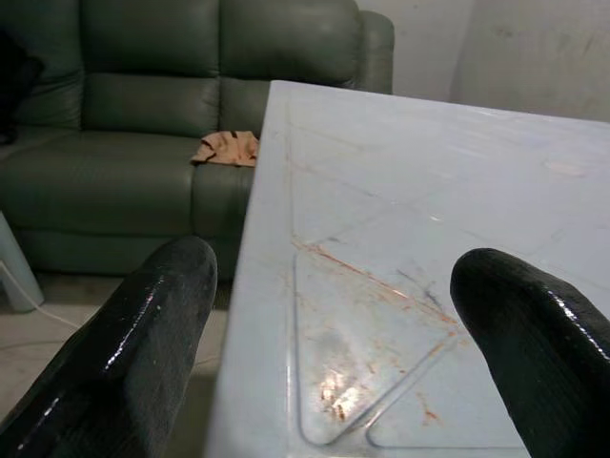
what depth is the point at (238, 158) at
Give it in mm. 1159 mm or so.
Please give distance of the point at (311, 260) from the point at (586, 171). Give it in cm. approx 47.3 cm
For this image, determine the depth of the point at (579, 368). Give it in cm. I'd say 6.1 cm.
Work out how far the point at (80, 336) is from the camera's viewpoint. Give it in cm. Roughly 6.2 cm.
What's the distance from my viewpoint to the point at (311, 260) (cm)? That's 26.0 cm.
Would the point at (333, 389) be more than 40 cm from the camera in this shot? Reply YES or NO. NO
